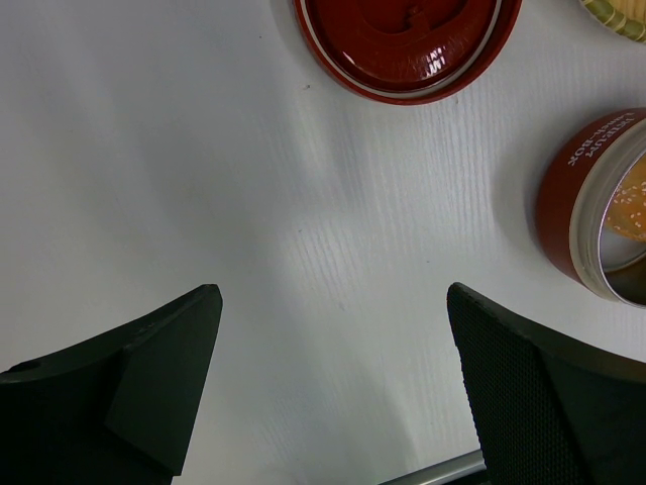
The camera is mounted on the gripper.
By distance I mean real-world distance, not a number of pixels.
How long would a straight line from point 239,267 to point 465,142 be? 15.5 cm
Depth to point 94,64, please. 19.4 cm
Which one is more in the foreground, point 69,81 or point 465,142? Point 69,81
